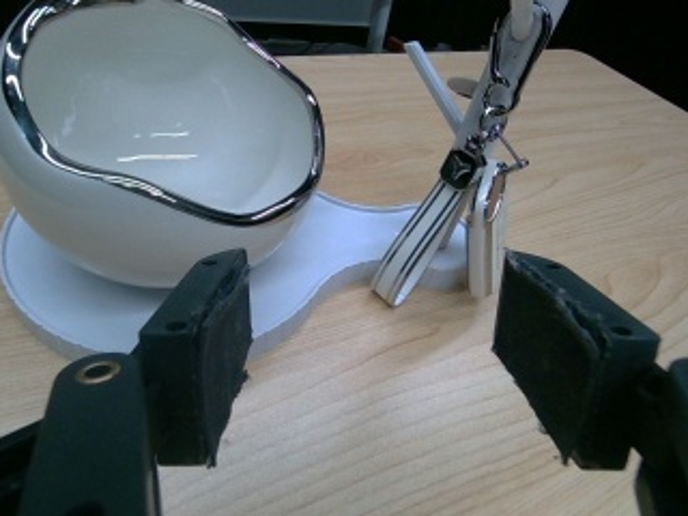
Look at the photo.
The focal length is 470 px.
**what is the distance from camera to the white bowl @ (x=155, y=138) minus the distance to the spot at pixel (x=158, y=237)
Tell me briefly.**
2.8 inches more distance.

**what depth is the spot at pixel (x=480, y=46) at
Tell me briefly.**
Estimated at 88.6 inches.

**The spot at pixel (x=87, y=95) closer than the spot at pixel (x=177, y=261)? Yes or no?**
no

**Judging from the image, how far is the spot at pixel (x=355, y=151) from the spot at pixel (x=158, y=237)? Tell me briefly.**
~8.6 inches

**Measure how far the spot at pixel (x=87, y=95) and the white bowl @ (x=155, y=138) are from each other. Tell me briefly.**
Just about 1.4 inches.

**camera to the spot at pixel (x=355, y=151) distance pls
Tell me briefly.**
Depth: 14.0 inches.

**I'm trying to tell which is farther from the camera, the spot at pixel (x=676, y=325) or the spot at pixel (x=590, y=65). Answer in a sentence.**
The spot at pixel (x=590, y=65) is more distant.

